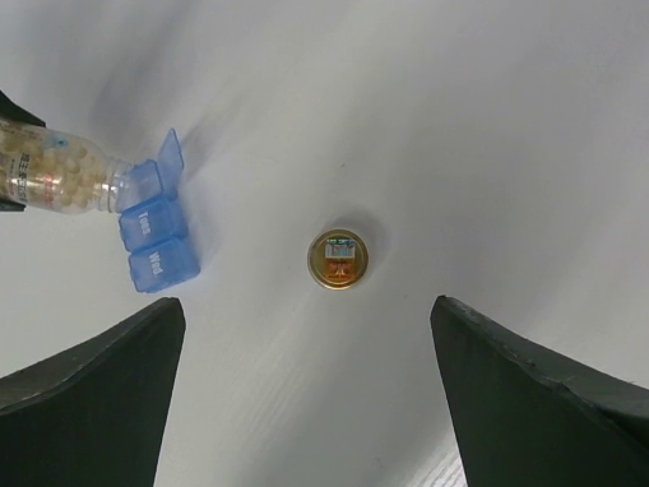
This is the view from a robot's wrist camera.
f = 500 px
From this vantage point, how far off is the spot at pixel x=432, y=232? Answer in centimeters.
approx. 30.2cm
dist the spot at pixel x=432, y=232 to the spot at pixel x=319, y=194? Answer in centimeters.
approx. 7.6cm
How big is the depth gap between the spot at pixel x=171, y=170 and the spot at pixel x=534, y=287? Answer in centimeters.
approx. 4.6cm
how far the spot at pixel x=324, y=411 from the spot at pixel x=534, y=287
Answer in centimeters.
approx. 14.4cm
Which of these two is further from the camera: the spot at pixel x=606, y=349, the spot at pixel x=94, y=462?
the spot at pixel x=606, y=349
